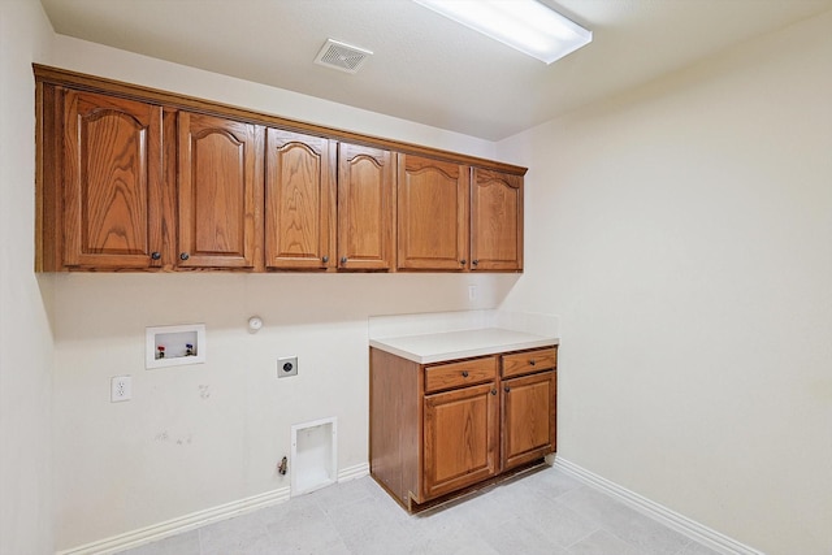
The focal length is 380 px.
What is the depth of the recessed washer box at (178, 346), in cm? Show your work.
Edge pixels: (145, 348), (204, 343)
Actual size ≈ 31.7 cm
Size in the image = √((204 - 145)² + (348 - 343)²) = 59 px
Distance from the camera = focal length × actual size / size in the image = 380 × 31.7 / 59 = 204.2 cm
